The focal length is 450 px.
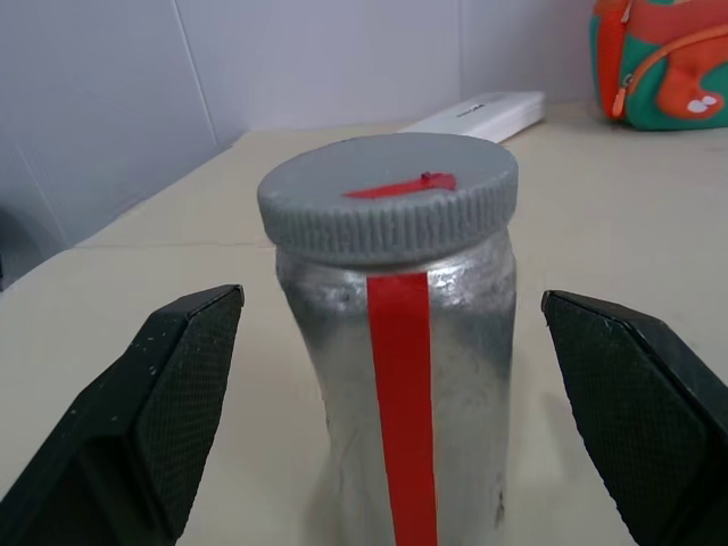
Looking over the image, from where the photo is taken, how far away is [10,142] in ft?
2.517

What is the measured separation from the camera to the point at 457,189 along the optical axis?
69mm

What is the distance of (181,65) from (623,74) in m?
0.574

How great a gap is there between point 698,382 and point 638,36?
1.359ft

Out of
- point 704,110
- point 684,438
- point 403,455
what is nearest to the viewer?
point 684,438

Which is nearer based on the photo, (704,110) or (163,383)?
(163,383)

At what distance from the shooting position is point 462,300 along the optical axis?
75 mm

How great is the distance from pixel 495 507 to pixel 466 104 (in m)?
0.474

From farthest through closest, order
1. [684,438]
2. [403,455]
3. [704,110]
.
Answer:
[704,110] > [403,455] > [684,438]

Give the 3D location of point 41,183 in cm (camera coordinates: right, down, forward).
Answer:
(-58.4, -16.6, 79.9)

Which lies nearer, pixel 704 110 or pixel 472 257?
pixel 472 257

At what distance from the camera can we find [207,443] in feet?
0.253

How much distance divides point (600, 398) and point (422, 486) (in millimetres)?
37

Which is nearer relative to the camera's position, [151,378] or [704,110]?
[151,378]

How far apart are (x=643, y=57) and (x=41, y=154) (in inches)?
35.14

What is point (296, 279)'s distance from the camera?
0.078 metres

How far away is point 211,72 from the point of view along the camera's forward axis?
2.140ft

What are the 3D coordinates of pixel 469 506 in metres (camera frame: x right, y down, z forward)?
(0.022, 0.049, 0.095)

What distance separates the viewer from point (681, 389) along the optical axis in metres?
0.062

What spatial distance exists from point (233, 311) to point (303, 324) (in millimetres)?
18

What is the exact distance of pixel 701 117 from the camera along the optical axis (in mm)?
378

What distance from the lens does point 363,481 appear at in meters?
0.090

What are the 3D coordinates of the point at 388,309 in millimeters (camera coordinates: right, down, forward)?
(4, 5, 70)
